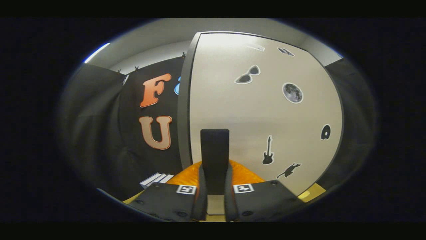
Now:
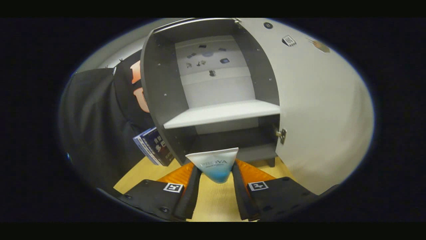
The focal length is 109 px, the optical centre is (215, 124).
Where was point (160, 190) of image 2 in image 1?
on the gripper
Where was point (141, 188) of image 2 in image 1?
on the gripper
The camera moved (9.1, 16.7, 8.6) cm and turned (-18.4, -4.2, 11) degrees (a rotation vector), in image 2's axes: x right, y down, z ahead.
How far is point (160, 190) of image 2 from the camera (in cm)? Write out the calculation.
Match in image 1: it moves with the camera, so can't triangulate
Estimated depth: about 6.6 cm
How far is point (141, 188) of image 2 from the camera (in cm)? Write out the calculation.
Match in image 1: it moves with the camera, so can't triangulate
Estimated depth: about 6.1 cm
